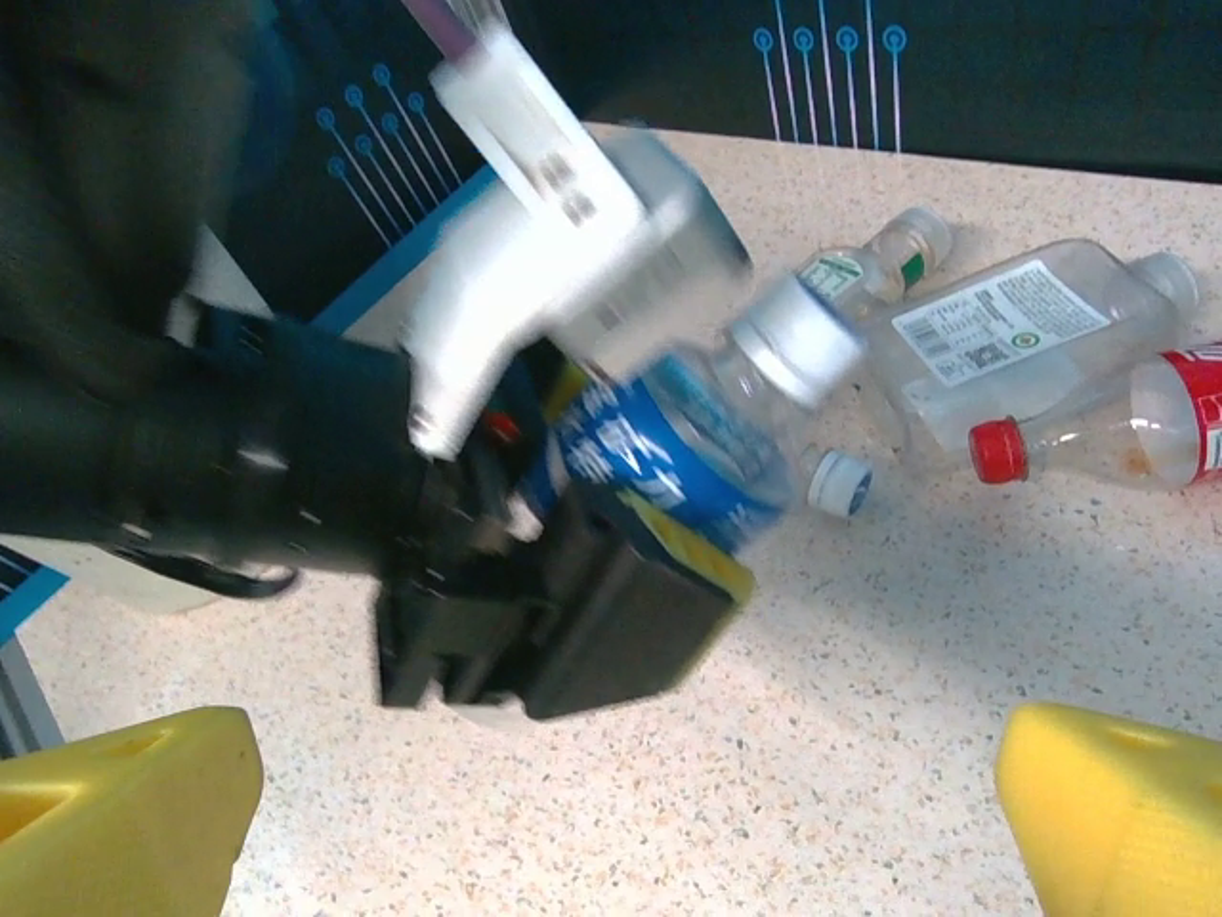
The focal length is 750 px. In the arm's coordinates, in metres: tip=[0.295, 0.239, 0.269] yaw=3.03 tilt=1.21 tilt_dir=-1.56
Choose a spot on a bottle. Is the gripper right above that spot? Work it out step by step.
Bottle: pixel (707, 430)
Where the gripper would land: below the image
Gap right in the image ≈ 0.008 m
Gap up in the image ≈ 0.092 m
Image right, in the arm's axes = (cos(yaw), sin(yaw)) = (cos(3.03), sin(3.03)) = (-0.994, 0.111)
Image up, in the arm's axes = (-sin(yaw), cos(yaw)) = (-0.111, -0.994)
Move = gap right × image right + gap up × image up = 0.008 × (-0.994, 0.111) + 0.092 × (-0.111, -0.994) = (-0.018, -0.091) m
Target = tip + move = (0.295, 0.239) + (-0.018, -0.091) = (0.277, 0.148) m
Distance to move = √((-0.018)² + (-0.091)²) = 0.093 m
Lined up (within 0.02 m)? 0.093 ≥ 0.02, so no
